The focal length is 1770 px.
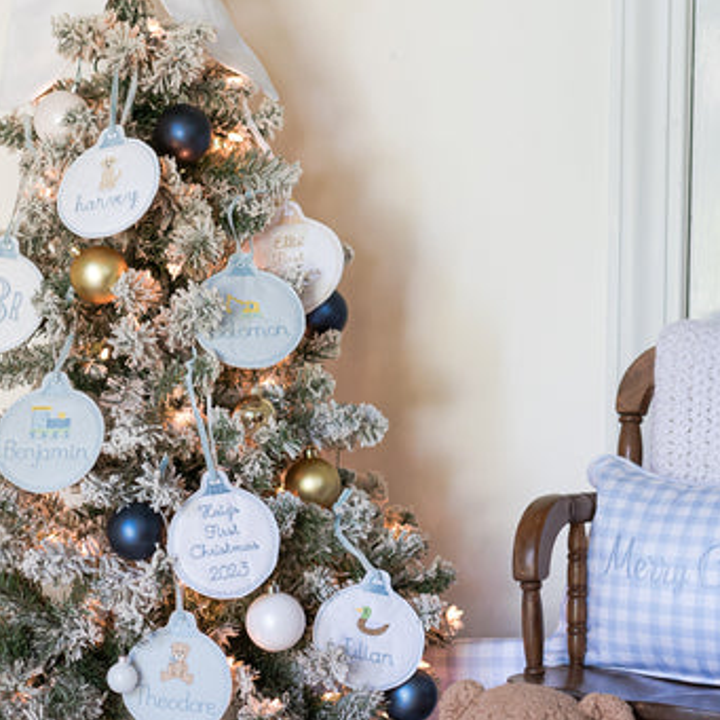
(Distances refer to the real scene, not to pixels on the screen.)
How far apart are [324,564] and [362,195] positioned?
0.67 m

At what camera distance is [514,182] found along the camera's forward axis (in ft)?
8.22

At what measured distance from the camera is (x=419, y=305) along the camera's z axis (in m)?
2.55

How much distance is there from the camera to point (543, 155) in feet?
8.17

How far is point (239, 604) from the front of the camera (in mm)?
2105

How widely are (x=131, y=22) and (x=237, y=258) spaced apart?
404mm

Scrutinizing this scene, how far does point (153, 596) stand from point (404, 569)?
314 mm

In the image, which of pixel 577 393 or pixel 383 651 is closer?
pixel 383 651

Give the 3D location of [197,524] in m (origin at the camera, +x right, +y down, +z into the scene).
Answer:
(-0.18, 0.18, 1.98)

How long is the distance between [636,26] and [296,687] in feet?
3.31

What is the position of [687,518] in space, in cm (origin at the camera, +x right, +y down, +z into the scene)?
(38, 18, 204)

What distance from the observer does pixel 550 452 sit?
8.25ft

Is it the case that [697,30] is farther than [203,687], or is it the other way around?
[697,30]

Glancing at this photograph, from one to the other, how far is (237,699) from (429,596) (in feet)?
0.86

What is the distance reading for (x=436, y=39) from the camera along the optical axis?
2524 mm

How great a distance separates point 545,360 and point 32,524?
798 mm

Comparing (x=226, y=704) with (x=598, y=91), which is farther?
(x=598, y=91)

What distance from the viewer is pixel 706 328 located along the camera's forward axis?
226 centimetres

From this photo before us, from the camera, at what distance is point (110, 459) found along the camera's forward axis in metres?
2.09

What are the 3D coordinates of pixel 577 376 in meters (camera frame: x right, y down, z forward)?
(0.31, 0.02, 2.50)

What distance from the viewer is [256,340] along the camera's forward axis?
206 cm
